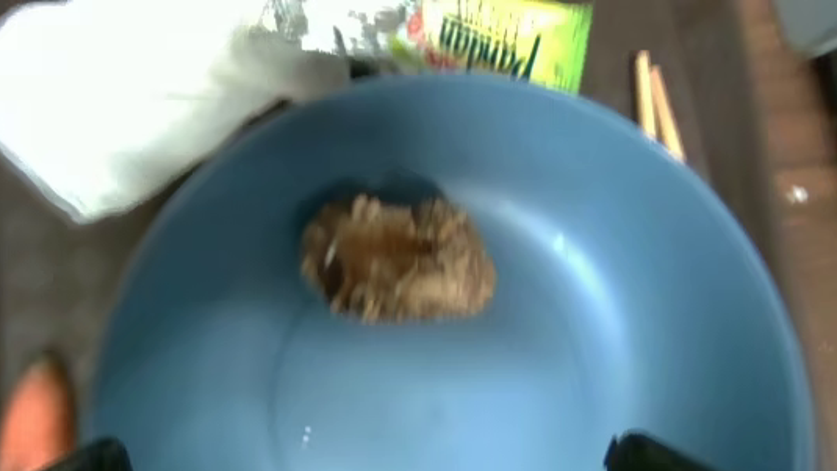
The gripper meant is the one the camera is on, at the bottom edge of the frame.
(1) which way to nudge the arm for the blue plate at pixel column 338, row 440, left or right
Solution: left
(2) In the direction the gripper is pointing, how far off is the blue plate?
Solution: approximately 63mm
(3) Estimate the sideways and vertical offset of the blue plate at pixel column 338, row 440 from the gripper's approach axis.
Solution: left by 11mm / down by 54mm
